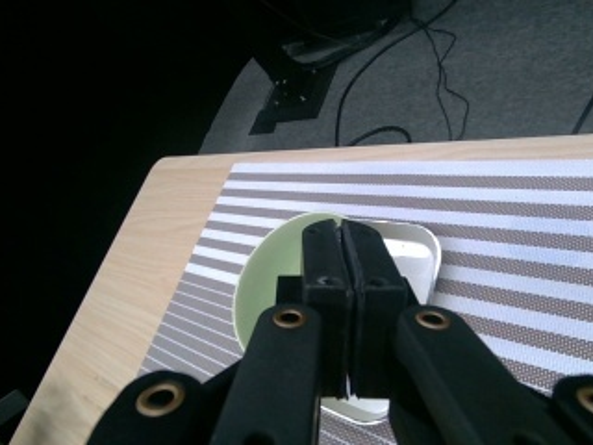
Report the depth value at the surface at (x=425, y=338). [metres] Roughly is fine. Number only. 0.07
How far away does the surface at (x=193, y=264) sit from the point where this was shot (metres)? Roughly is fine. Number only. 0.47
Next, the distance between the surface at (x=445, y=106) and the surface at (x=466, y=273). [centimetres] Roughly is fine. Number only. 115
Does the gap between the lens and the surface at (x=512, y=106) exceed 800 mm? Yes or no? yes
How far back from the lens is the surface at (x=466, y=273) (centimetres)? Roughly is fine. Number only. 29
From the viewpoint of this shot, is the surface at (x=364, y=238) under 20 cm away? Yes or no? yes
